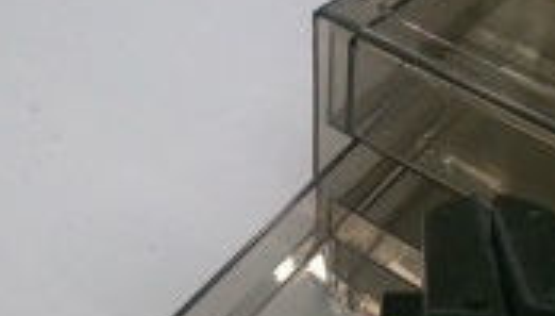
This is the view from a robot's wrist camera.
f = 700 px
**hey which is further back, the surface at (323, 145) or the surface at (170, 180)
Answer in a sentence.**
Between the surface at (323, 145) and the surface at (170, 180), the greater distance from the camera belongs to the surface at (170, 180).

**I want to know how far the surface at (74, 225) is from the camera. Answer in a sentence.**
The estimated depth of the surface at (74, 225) from the camera is 249 mm.

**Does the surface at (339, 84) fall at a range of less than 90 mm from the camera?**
nope

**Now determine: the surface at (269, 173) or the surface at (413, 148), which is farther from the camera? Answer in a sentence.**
Out of the surface at (269, 173) and the surface at (413, 148), the one further from the camera is the surface at (269, 173).

